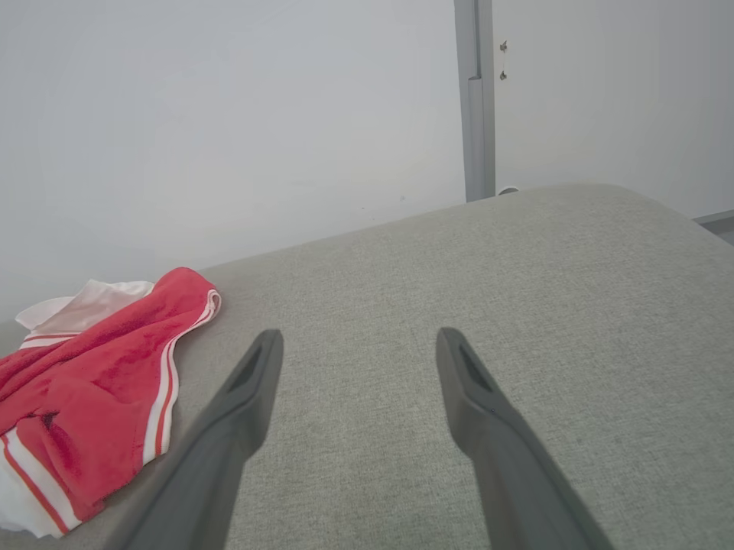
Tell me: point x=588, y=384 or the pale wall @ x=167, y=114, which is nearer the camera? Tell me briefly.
Point x=588, y=384 is closer to the camera.
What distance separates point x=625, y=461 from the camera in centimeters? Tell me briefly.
Its depth is about 19 cm.
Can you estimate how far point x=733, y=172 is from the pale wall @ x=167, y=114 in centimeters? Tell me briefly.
It's about 102 cm.
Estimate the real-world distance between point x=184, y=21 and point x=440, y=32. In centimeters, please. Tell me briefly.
33 cm or so.
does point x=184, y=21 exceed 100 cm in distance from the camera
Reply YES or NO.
NO.
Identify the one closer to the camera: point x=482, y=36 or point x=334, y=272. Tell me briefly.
That's point x=334, y=272.
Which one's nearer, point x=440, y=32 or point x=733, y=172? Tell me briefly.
Point x=440, y=32 is in front.
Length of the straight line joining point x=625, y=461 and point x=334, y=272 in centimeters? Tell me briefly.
The distance is about 26 cm.
